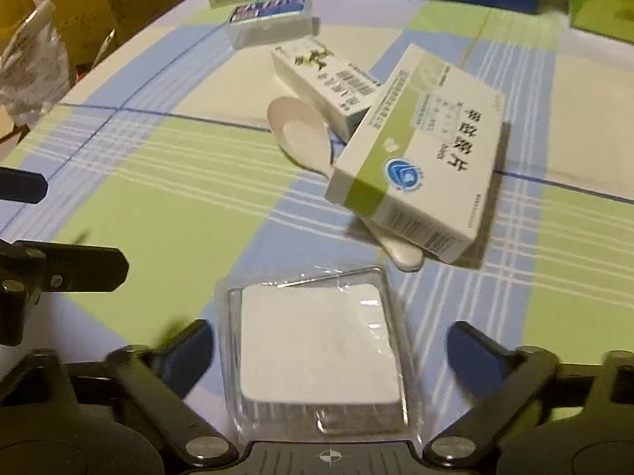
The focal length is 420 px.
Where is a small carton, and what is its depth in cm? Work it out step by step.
Position in the image: (413, 171)
Opposite edges: (365, 119), (489, 184)
Size in pixels = sqrt((489 - 365)^2 + (184 - 119)^2) = 140 px
True size: about 7.0 cm
Depth = focal length * true size / size in pixels = 420 * 7.0 / 140 = 21.0 cm
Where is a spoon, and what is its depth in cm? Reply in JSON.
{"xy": [297, 127], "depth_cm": 28.5}
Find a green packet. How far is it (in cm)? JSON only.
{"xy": [621, 4], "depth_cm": 29.8}
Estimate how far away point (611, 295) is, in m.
0.171
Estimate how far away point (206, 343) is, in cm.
11.9
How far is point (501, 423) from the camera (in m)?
0.063
